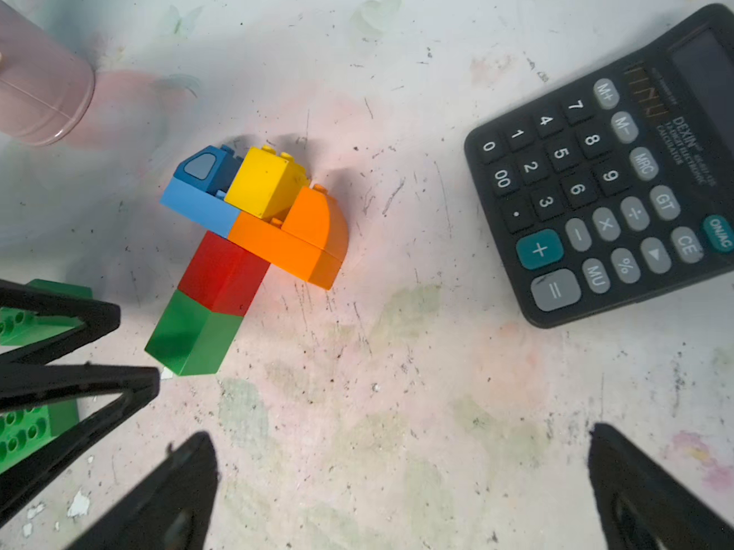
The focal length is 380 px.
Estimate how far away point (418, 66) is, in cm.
28.2
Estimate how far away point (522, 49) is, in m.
0.265
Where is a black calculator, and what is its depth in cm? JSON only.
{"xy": [664, 165], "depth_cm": 19.7}
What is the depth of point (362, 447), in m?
0.217
